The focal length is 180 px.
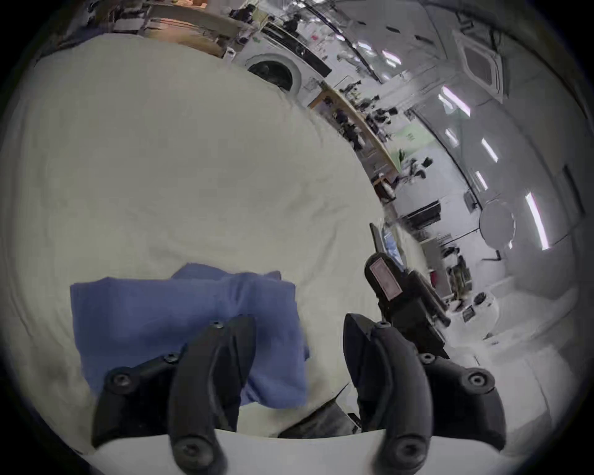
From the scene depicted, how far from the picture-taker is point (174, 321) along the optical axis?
0.115 meters

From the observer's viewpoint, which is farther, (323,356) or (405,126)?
(405,126)

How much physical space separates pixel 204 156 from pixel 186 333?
24.8 centimetres

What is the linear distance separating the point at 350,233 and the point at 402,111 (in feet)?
23.783

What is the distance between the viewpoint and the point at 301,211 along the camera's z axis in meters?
0.360

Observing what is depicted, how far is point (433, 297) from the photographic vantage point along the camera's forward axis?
0.133 metres

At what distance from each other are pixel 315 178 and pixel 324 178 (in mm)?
55

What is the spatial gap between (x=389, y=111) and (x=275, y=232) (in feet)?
15.293

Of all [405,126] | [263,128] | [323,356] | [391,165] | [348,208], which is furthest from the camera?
[405,126]

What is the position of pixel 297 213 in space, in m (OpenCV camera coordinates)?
(0.001, -0.050, 0.349)

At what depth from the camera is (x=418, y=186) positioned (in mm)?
3889

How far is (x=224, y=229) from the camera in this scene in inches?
8.70

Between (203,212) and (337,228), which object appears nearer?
(203,212)

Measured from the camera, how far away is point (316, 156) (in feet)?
1.766

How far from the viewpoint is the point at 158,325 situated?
10.5 cm

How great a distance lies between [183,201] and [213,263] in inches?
3.49

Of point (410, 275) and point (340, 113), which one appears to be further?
point (340, 113)

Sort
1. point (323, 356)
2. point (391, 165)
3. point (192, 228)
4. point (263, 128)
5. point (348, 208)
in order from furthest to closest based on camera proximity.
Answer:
point (391, 165) > point (348, 208) > point (263, 128) > point (323, 356) > point (192, 228)

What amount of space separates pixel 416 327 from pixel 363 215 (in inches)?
22.70

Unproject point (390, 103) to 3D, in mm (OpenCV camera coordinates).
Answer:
(3266, -4739, 4418)

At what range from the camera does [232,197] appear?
0.249m

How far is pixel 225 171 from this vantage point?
0.257 metres

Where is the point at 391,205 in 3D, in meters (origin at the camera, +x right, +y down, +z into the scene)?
(2.629, -0.908, 4.419)
